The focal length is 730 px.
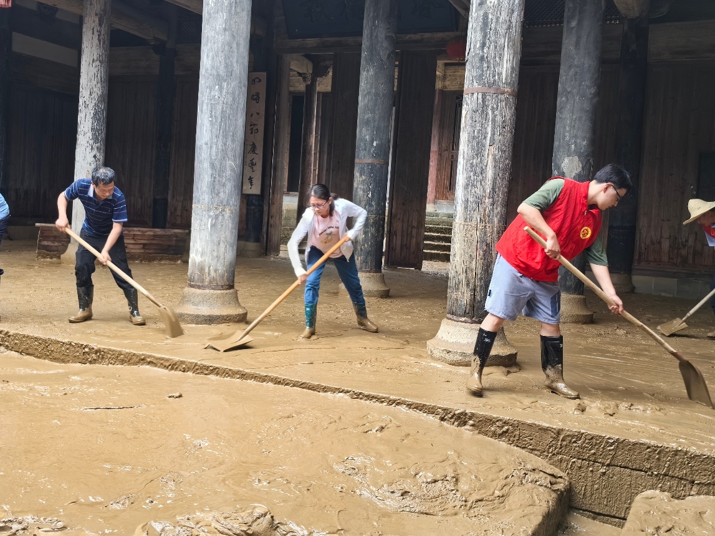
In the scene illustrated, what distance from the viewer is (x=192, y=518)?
287cm

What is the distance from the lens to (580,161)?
24.7 feet

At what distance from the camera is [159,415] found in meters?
3.93

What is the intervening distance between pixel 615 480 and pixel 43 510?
2697 millimetres

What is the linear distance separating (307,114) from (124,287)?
11.8 meters

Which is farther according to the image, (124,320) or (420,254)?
(420,254)

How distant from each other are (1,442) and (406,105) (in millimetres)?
10088

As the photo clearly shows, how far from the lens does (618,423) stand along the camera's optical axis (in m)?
4.00

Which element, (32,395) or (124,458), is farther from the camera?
(32,395)

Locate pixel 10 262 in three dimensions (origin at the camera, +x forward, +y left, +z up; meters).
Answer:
(9.93, 4.74, 0.08)

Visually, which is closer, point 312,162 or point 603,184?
point 603,184

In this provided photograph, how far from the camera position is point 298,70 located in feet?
53.5

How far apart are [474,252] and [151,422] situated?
2.48 m

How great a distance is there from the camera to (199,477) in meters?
3.25

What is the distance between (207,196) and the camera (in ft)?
20.1

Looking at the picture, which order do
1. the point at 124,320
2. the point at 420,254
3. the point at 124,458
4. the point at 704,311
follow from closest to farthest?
the point at 124,458
the point at 124,320
the point at 704,311
the point at 420,254

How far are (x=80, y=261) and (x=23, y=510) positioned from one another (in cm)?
360

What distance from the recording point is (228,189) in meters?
6.18

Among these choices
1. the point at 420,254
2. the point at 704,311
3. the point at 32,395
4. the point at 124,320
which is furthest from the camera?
the point at 420,254

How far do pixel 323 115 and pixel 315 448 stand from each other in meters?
13.7

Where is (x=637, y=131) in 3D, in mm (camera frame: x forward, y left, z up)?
(10590, -4038, 1971)

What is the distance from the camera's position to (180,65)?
14558mm

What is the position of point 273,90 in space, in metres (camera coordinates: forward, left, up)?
(13.30, 1.53, 3.26)
